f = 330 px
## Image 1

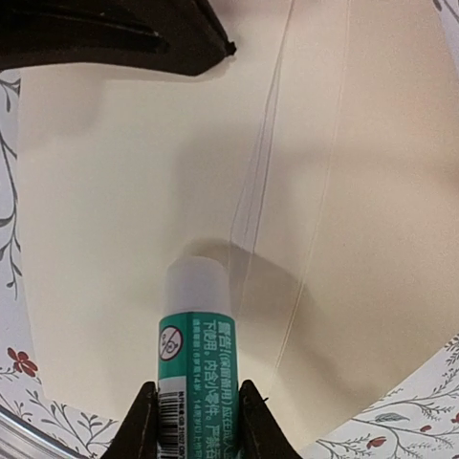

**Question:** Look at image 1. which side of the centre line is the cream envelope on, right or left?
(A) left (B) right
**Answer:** A

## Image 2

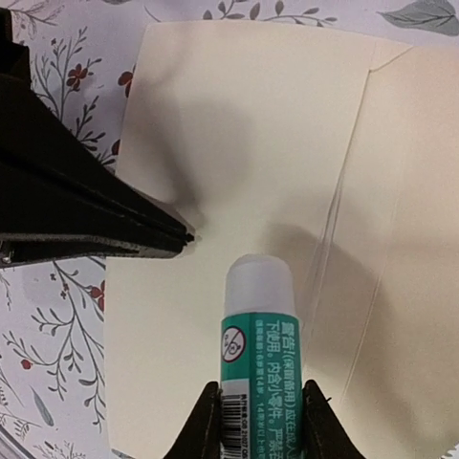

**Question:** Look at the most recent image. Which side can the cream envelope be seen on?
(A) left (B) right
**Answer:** B

